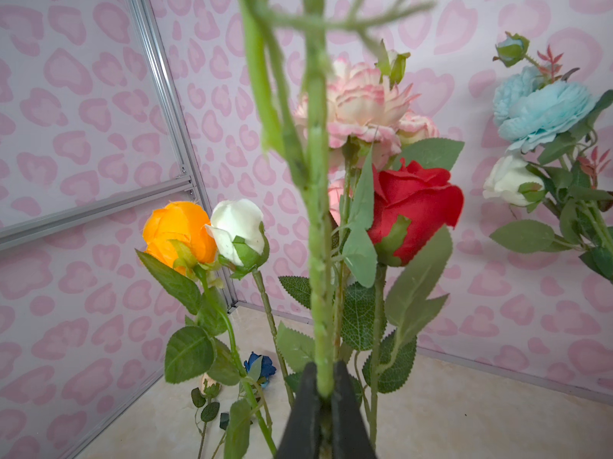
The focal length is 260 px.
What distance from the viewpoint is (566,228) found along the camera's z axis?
242mm

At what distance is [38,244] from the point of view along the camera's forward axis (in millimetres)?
523

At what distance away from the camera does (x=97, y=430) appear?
594 mm

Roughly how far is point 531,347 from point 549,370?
57mm

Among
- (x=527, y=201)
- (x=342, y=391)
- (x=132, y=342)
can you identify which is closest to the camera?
(x=342, y=391)

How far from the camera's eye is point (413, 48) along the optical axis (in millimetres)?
409

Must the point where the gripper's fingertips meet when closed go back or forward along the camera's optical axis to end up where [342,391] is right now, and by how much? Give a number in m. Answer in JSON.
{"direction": "back", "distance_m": 0.019}

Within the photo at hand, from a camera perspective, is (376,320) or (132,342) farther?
(132,342)

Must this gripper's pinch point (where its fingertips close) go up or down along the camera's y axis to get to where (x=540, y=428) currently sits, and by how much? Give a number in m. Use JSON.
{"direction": "down", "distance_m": 0.254}

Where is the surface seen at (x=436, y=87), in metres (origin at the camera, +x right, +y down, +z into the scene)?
(0.215, -0.219, 0.410)

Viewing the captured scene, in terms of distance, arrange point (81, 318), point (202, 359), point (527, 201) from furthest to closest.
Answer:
point (81, 318)
point (527, 201)
point (202, 359)

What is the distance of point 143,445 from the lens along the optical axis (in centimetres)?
50.3

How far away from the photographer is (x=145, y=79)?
659mm

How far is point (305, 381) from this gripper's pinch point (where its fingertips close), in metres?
0.01

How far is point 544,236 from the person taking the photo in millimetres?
257

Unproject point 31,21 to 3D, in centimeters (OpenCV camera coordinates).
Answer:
(-49.4, -35.3, 50.1)

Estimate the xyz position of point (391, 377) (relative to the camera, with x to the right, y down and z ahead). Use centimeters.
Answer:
(6.2, 10.0, 18.1)

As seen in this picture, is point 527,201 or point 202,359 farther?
point 527,201

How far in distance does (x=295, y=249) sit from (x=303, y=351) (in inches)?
19.30

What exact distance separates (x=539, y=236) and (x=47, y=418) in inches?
34.91

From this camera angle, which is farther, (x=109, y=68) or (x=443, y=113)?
(x=109, y=68)

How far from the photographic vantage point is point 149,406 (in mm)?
577

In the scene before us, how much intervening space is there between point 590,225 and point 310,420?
13.39 inches

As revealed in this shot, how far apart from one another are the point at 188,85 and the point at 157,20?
14.6cm

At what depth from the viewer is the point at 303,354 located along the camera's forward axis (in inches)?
7.93

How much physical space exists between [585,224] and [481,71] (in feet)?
0.84

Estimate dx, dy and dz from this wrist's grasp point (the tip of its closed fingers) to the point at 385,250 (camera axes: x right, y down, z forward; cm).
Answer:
(3.7, -4.0, 4.1)
